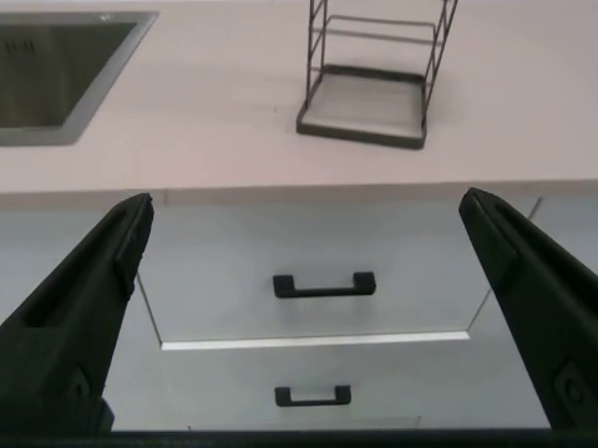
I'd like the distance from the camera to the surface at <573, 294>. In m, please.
approx. 0.091 m
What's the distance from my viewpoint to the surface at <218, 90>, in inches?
approx. 16.5 in
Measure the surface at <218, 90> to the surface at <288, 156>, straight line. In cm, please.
approx. 14.3 cm
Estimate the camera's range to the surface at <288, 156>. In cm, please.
approx. 33.0 cm
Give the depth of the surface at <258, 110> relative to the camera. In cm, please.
approx. 38.8 cm
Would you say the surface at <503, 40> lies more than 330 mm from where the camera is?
yes
